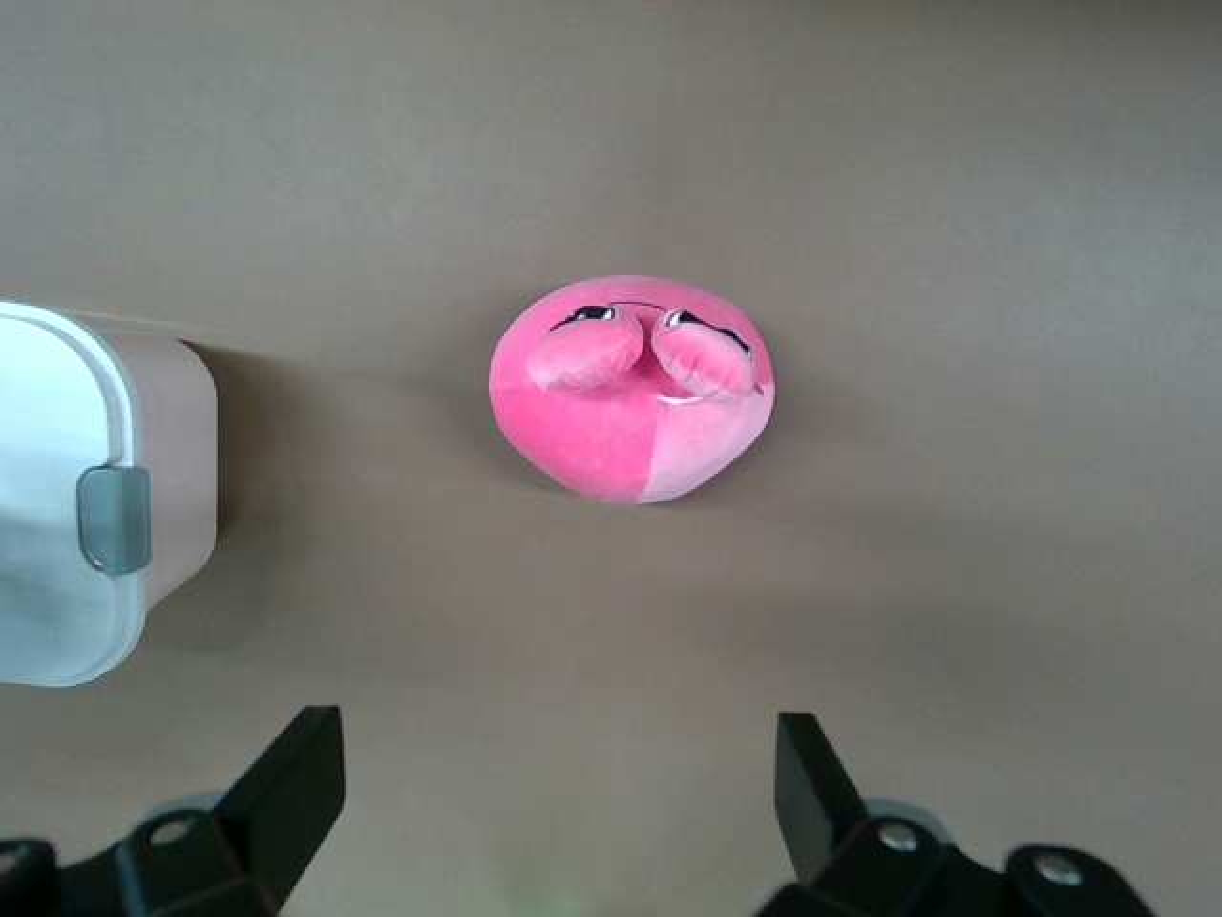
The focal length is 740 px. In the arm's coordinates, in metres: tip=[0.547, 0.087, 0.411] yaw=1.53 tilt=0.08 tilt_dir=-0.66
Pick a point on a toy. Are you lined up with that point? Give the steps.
Toy: at (631, 383)
Spot straight below the gripper: (614, 476)
Error right in the picture ≈ 0.012 m
Error up in the picture ≈ 0.059 m
Picture right, in the arm's axes = (cos(yaw), sin(yaw)) = (cos(1.53), sin(1.53)) = (0.041, 0.999)
Picture up, in the arm's axes = (-sin(yaw), cos(yaw)) = (-0.999, 0.041)
Move = error right * picture right + error up * picture up = 0.012 * (0.041, 0.999) + 0.059 * (-0.999, 0.041) = (-0.058, 0.014) m
Target = tip + move = (0.547, 0.087) + (-0.058, 0.014) = (0.489, 0.101) m
Length of the move = sqrt((-0.058)^2 + 0.014^2) = 0.060 m
Lined up (within 0.02 m)? 0.060 >= 0.02, so no
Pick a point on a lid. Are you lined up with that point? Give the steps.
Lid: at (73, 482)
Spot straight below the gripper: (614, 476)
Error right in the picture ≈ -0.314 m
Error up in the picture ≈ 0.004 m
Picture right, in the arm's axes = (cos(yaw), sin(yaw)) = (cos(1.53), sin(1.53)) = (0.041, 0.999)
Picture up, in the arm's axes = (-sin(yaw), cos(yaw)) = (-0.999, 0.041)
Move = error right * picture right + error up * picture up = -0.314 * (0.041, 0.999) + 0.004 * (-0.999, 0.041) = (-0.017, -0.314) m
Target = tip + move = (0.547, 0.087) + (-0.017, -0.314) = (0.530, -0.227) m
Length of the move = sqrt((-0.017)^2 + (-0.314)^2) = 0.314 m
Lined up (within 0.02 m)? 0.314 >= 0.02, so no
